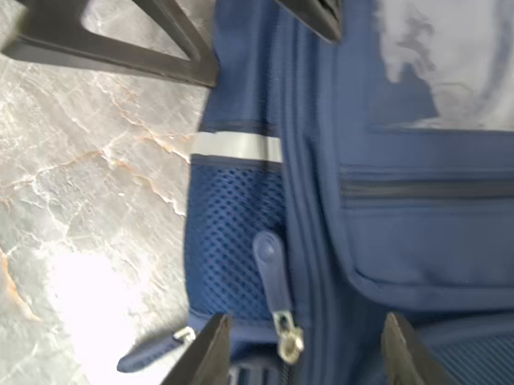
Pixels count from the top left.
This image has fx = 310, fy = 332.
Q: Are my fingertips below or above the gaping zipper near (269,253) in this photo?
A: In the photo, the fingertips are below the gaping zipper near (269,253).
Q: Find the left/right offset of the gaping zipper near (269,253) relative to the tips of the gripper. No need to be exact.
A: Roughly 1 cm left.
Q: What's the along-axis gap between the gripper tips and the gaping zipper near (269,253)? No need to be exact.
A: 3 cm more.
